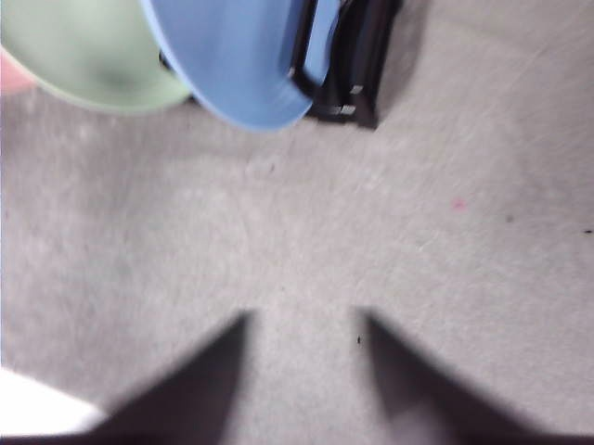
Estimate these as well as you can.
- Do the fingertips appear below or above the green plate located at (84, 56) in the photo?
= below
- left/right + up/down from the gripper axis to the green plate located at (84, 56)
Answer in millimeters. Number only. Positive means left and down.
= [177, -74]
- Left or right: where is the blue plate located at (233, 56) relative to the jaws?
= left
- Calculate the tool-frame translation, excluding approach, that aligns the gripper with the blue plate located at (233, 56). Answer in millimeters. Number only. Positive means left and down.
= [46, -74]
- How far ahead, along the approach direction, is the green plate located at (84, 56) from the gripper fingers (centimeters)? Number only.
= 26.0
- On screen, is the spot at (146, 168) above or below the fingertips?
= above
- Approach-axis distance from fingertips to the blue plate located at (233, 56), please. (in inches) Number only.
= 7.2
